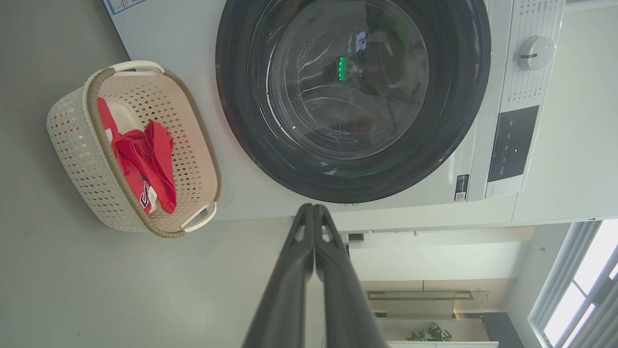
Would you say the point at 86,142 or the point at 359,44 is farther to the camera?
the point at 359,44

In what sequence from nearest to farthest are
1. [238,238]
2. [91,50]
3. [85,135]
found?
[85,135]
[91,50]
[238,238]

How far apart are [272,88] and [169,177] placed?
0.883ft

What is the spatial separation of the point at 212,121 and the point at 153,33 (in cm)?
19.7

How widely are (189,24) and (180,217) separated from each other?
0.371 metres

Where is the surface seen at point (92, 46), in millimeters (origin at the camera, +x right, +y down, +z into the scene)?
(-403, -258, 406)

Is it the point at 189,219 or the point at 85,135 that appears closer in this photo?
the point at 85,135

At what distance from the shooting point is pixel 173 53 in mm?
463

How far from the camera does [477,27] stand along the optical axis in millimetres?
363

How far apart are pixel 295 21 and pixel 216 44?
0.154m

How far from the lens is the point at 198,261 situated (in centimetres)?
73.1

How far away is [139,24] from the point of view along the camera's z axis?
1.456 feet

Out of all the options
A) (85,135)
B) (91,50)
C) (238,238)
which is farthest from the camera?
(238,238)

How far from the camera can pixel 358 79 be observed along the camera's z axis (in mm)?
492

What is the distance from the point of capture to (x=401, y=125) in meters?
0.482

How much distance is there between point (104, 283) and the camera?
433mm

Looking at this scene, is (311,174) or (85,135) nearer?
(85,135)

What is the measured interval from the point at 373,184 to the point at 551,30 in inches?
16.50

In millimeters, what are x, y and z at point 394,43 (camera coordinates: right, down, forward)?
(158, -274, 446)

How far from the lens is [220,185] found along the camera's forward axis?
52.9cm

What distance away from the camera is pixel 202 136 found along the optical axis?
0.512 m

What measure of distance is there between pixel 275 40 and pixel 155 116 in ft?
0.949

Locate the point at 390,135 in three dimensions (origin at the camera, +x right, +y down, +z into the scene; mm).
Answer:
(164, -106, 493)
